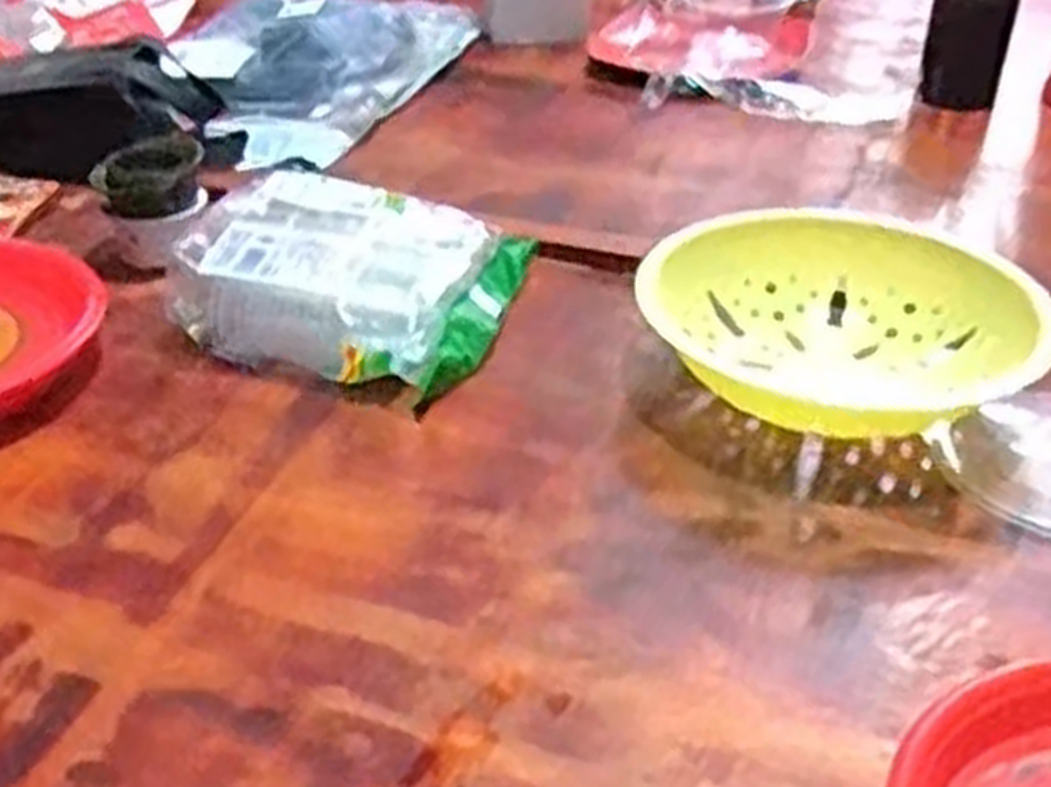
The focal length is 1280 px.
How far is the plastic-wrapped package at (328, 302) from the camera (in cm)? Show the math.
Edge pixels: (176, 242), (503, 323)
Physical size ~ 24.3 cm
Size in the image = sqrt((503 - 176)**2 + (323 - 242)**2) = 337 px
Distance from the camera = focal length * physical size / size in the image = 1280 * 24.3 / 337 = 92.3 cm
